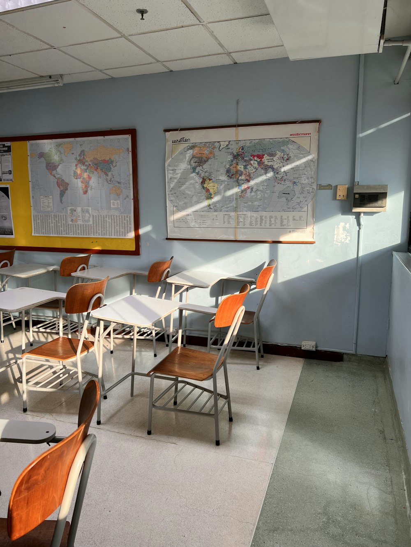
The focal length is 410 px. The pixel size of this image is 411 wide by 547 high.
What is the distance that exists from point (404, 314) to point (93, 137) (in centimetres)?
349

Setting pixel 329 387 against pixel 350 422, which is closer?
pixel 350 422

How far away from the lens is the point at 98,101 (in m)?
4.30

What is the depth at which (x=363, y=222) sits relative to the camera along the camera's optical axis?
3590 millimetres

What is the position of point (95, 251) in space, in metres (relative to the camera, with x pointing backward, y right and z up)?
(-4.57, -1.23, 0.24)

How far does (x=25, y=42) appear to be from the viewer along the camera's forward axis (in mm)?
3258

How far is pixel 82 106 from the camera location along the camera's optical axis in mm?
4371

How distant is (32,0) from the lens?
2518mm

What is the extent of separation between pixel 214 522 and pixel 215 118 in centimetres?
335

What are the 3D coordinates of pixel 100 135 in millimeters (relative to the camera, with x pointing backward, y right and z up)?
(-4320, -1113, 1468)

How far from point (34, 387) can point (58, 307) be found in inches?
67.5

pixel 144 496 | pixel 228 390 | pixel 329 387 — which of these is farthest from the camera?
pixel 329 387

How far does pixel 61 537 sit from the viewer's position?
3.90 feet

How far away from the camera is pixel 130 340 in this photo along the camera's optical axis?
4363 mm

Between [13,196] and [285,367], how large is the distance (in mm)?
3657

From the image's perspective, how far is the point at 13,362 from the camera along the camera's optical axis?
11.6ft

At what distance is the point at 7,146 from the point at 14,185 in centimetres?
45

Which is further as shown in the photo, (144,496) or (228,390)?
(228,390)

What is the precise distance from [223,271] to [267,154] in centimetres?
120

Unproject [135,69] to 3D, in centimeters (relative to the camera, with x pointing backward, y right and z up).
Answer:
(-392, -67, 197)

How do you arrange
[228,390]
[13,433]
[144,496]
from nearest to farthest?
[13,433] < [144,496] < [228,390]

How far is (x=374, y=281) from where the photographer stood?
3637mm
